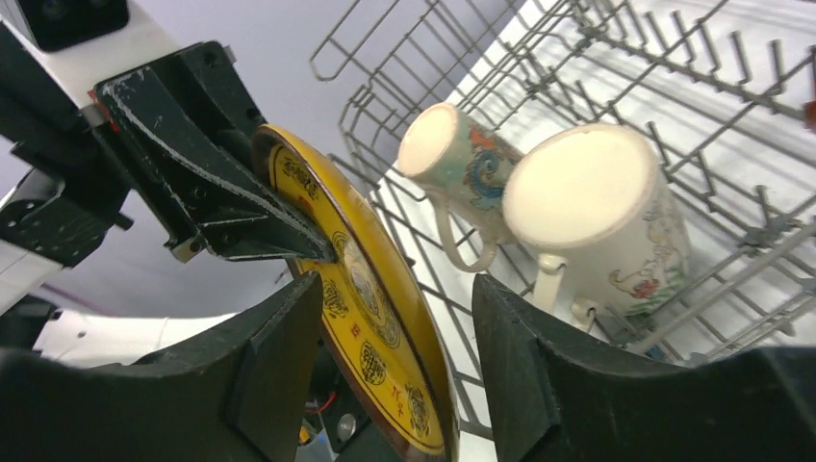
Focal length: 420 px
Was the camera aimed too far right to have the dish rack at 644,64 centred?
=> no
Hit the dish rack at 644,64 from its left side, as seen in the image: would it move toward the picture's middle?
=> no
